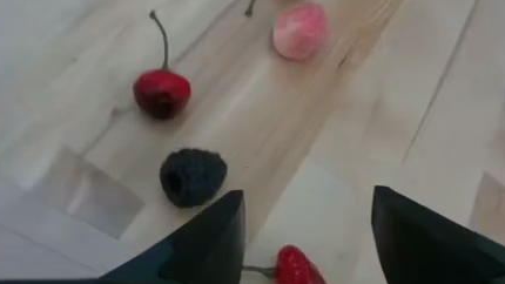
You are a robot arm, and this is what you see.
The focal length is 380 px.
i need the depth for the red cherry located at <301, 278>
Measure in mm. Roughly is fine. 144
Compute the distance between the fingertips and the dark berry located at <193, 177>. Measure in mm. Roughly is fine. 52
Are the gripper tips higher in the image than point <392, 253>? yes
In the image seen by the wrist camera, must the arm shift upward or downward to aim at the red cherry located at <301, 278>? down
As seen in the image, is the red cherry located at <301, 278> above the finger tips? no
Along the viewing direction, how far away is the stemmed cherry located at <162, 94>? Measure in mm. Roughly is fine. 156
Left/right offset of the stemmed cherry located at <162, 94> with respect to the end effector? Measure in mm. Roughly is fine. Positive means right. -55
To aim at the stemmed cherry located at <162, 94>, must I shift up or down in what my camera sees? up
